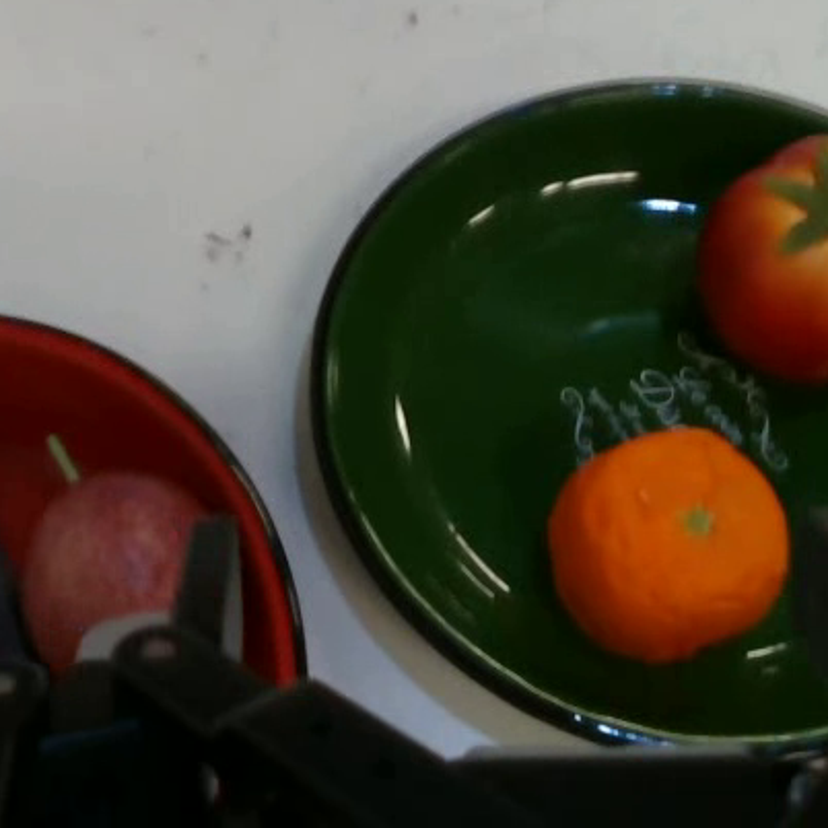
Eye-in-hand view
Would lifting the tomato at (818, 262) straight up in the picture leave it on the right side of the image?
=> yes
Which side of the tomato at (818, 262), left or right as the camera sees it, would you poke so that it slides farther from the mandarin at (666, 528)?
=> left
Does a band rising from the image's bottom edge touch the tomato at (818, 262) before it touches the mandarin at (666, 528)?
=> no
